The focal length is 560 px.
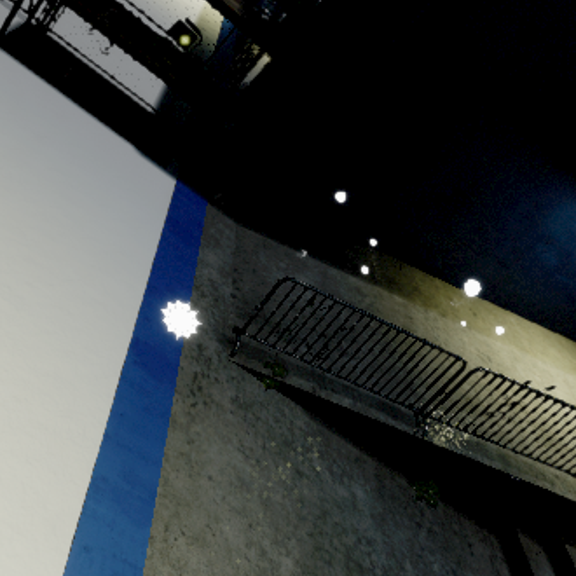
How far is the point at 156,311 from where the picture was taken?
16.9 feet

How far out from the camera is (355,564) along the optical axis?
5139mm

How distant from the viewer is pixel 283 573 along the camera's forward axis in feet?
14.7

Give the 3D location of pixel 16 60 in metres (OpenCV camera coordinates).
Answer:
(-3.24, -2.71, 5.98)

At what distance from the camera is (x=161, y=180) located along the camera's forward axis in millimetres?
6729

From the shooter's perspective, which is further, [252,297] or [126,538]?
[252,297]

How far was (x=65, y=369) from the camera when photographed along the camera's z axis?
4.03 metres

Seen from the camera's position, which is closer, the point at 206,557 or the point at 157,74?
the point at 206,557

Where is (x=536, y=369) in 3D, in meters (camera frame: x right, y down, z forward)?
(3.48, 1.07, 8.84)

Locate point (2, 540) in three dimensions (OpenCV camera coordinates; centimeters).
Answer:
(-158, 136, 311)

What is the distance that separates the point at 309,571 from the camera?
470 centimetres

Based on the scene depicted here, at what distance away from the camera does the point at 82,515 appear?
11.6 ft

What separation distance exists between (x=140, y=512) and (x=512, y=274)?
7.35 meters

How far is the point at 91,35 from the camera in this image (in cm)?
791

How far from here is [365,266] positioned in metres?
8.45

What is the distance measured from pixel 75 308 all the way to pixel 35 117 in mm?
2506

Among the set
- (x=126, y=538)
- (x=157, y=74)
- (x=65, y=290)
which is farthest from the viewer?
(x=157, y=74)

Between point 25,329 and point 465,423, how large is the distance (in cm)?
496

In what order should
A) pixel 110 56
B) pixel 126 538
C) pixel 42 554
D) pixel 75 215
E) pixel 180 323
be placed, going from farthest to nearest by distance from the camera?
pixel 110 56
pixel 75 215
pixel 126 538
pixel 42 554
pixel 180 323

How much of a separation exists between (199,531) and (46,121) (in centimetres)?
433

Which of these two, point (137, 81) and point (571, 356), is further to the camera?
point (571, 356)

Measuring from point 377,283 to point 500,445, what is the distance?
2.55m

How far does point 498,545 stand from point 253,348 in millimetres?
3689
